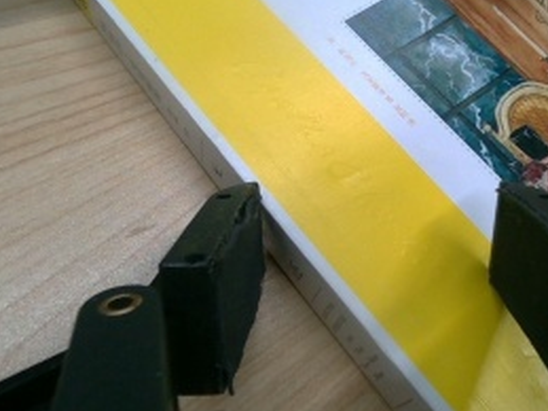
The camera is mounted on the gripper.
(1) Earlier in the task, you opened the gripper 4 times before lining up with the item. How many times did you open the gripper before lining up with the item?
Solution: You opened the gripper 4 times.
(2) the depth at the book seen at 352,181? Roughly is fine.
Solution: 10cm
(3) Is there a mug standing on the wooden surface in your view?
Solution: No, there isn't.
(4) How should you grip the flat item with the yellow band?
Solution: Close your fingers gently on its opposite edges so you don't dent or crease it.
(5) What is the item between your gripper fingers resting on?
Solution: It is resting on a light wooden surface.
